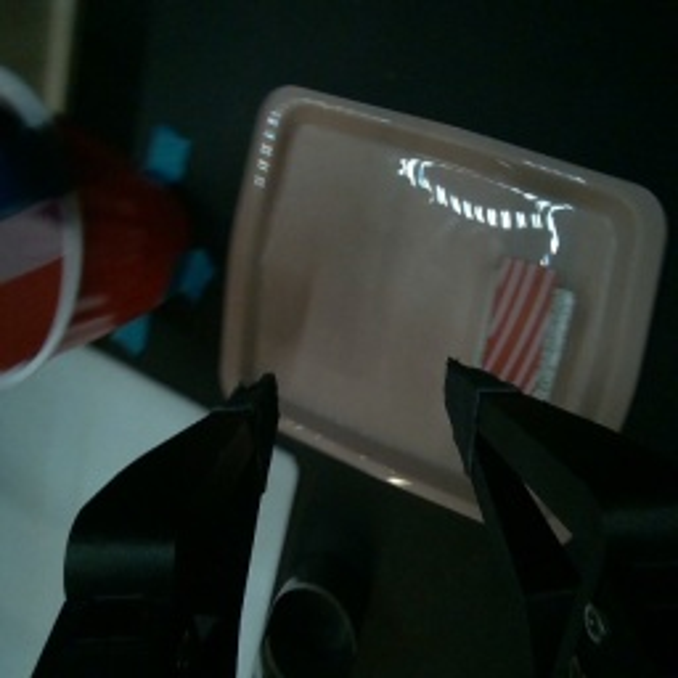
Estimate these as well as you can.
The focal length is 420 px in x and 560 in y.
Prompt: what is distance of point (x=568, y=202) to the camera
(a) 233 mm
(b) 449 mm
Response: (a)

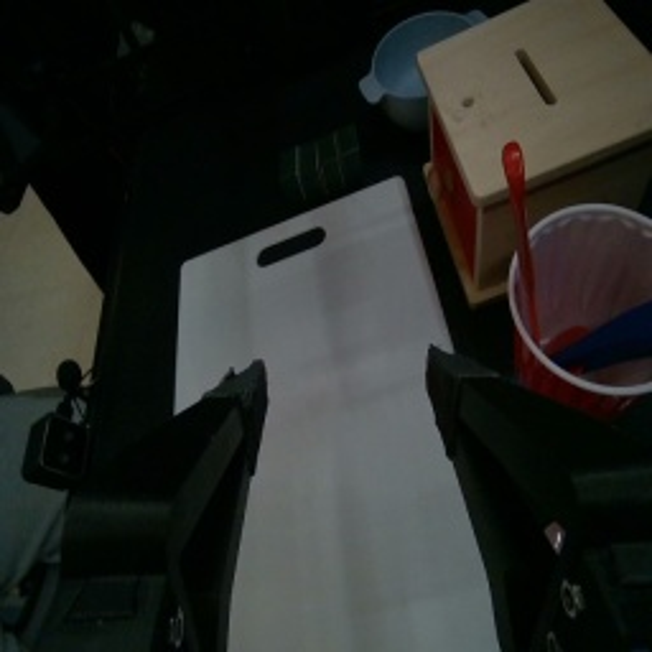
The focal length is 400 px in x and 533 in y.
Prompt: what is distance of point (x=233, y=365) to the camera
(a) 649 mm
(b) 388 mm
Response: (b)

